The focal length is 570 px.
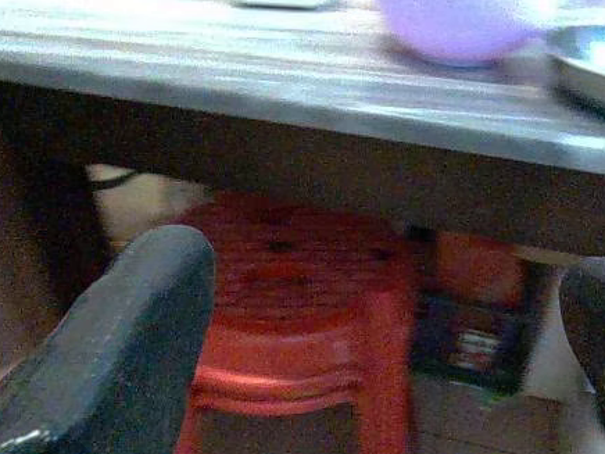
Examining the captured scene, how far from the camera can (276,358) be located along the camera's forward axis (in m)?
0.542

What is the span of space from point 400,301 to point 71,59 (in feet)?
1.215

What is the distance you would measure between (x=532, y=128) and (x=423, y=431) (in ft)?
2.520

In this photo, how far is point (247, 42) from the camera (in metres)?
0.423

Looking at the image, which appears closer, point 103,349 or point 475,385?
point 103,349

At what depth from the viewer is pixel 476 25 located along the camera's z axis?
0.338 m

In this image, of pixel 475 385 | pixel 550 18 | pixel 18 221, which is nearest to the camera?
pixel 550 18

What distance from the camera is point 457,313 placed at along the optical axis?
0.963 metres

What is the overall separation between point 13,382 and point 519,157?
0.282 meters

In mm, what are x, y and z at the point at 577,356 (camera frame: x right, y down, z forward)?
(49, 23, 96)

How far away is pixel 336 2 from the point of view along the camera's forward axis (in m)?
0.538

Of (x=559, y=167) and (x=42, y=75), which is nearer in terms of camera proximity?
(x=559, y=167)

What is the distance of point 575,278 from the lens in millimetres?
96

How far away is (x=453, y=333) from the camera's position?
3.240ft

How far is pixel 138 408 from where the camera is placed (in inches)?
2.75

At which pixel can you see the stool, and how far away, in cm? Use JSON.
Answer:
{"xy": [287, 354], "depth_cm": 54.1}

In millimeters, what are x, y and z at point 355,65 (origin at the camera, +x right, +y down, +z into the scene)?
(37, -108, 378)

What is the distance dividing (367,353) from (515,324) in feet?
1.527
